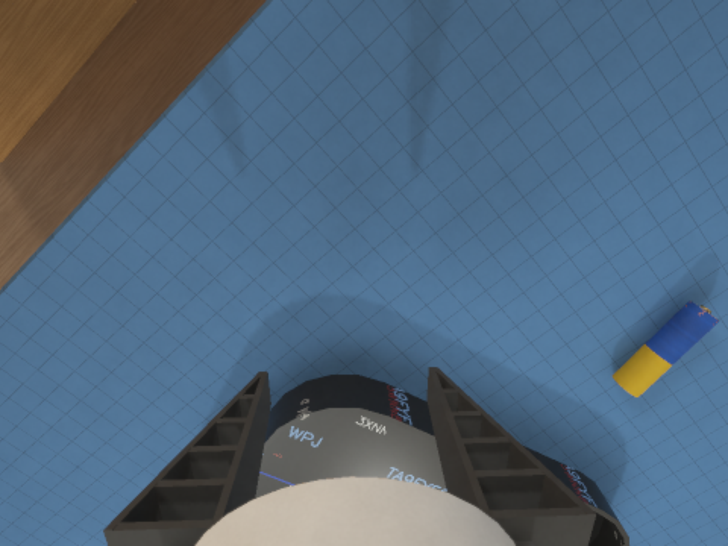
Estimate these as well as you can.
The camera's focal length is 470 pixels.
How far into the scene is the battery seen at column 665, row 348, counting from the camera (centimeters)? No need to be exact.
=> 22
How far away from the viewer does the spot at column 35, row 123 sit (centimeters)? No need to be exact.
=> 85
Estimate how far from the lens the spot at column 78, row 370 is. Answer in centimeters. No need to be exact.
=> 23
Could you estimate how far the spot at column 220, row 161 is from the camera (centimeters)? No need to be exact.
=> 19
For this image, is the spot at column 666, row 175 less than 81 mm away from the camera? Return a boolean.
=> False
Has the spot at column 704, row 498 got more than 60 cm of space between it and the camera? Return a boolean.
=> False
